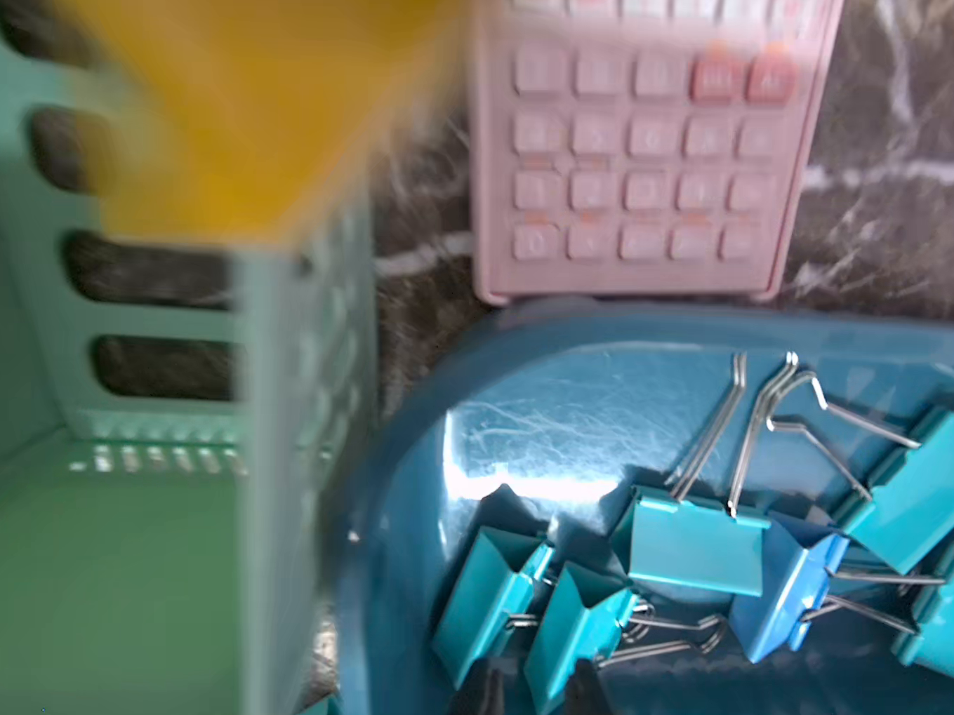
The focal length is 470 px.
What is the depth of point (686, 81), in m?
0.10
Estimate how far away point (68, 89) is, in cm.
9.9
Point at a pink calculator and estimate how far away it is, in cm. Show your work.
Pixel: (648, 101)
Edges: (473, 149), (809, 149)
Apparent size = 809 - 473 = 336 px
Real size: about 7.8 cm
Depth = focal length * real size / apparent size = 470 * 7.8 / 336 = 10.9 cm
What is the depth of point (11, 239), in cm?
10.9
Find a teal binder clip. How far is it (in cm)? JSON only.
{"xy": [929, 483], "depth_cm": 16.0}
